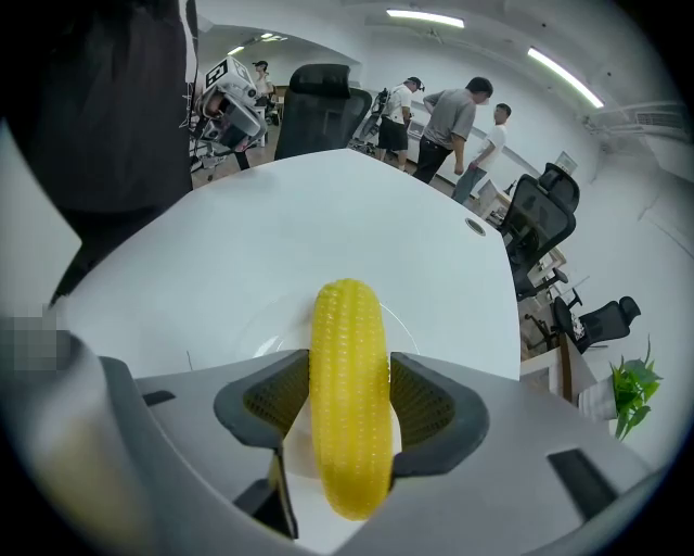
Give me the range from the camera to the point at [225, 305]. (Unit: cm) 13.7
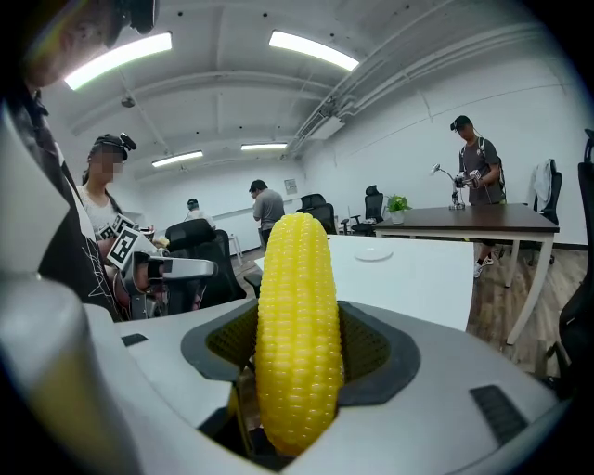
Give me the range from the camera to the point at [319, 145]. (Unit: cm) 410.6
